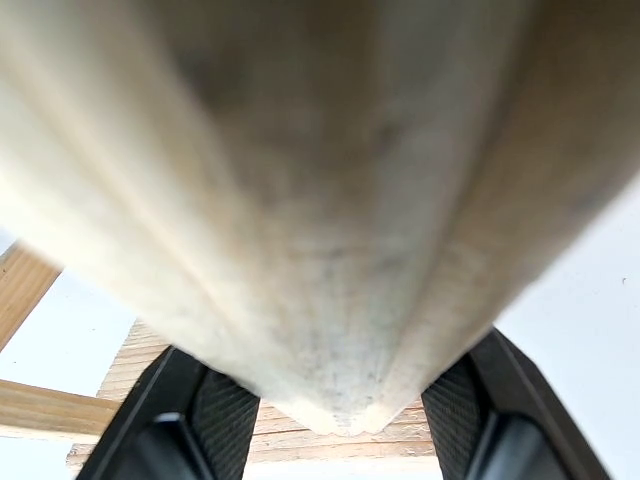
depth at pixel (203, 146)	0.04 m
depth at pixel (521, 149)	0.04 m
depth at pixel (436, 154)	0.04 m
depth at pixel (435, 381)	0.07 m
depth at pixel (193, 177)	0.04 m
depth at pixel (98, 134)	0.04 m
